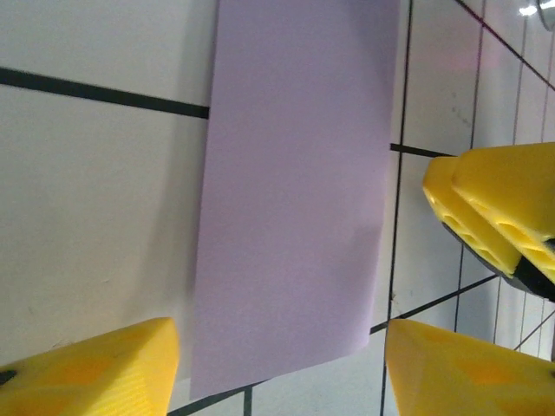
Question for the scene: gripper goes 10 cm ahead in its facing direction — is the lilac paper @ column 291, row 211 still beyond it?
No.
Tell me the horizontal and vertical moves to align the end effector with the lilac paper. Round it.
Right 0 cm; up 1 cm.
